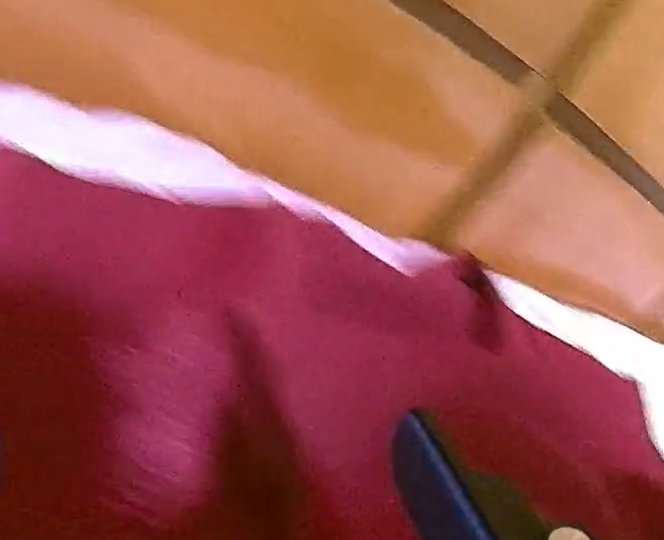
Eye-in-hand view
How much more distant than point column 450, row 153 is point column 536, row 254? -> 10.1 cm
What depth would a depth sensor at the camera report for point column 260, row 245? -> 25.2 cm
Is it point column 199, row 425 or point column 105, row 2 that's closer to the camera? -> Point column 199, row 425
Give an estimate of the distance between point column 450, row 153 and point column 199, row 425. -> 31.8 cm
